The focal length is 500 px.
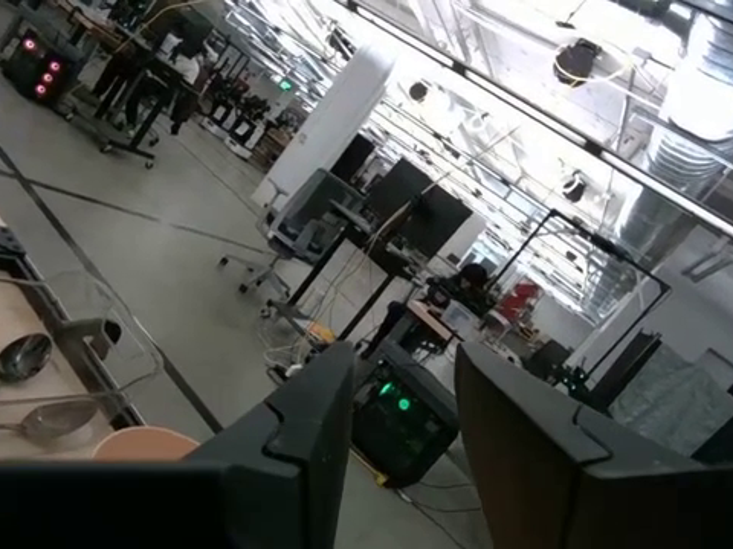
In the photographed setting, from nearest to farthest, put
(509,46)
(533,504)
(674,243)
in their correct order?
(533,504) < (509,46) < (674,243)

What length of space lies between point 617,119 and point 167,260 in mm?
4022

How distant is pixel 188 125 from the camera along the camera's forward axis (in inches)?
229.11

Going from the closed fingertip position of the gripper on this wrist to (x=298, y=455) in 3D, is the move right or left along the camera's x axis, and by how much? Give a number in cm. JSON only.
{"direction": "left", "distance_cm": 1.7}

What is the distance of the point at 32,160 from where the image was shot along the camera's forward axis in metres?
3.44

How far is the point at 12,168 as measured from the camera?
3171 millimetres

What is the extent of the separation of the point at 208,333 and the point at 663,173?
11.807ft

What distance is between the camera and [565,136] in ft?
12.46

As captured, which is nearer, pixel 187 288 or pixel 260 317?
pixel 187 288

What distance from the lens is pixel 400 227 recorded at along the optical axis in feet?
11.26

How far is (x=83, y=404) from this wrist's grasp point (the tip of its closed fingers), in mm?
532

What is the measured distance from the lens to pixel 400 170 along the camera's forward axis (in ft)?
11.27

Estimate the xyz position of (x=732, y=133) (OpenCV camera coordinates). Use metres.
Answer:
(2.221, -0.859, 3.042)

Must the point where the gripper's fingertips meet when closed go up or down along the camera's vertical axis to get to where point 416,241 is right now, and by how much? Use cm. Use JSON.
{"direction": "up", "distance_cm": 24.4}

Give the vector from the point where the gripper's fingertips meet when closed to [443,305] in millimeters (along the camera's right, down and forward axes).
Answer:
(491, 185, 3153)

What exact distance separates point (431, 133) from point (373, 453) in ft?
11.40

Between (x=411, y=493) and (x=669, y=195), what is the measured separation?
272.4 centimetres

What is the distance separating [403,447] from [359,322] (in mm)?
1044

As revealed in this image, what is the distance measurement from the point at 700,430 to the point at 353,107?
14.589 ft

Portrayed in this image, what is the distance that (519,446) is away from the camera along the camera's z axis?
74 mm

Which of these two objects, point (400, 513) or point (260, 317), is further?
point (260, 317)

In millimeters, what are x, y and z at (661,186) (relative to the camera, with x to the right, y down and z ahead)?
(2107, -627, 3572)

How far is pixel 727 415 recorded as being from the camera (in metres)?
4.69

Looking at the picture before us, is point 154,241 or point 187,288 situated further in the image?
point 154,241

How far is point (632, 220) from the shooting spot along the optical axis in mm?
5046

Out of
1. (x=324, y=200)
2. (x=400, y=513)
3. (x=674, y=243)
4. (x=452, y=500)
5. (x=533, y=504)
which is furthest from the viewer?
(x=674, y=243)

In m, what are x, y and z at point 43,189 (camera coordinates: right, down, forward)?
(-2.108, -0.553, 3.197)
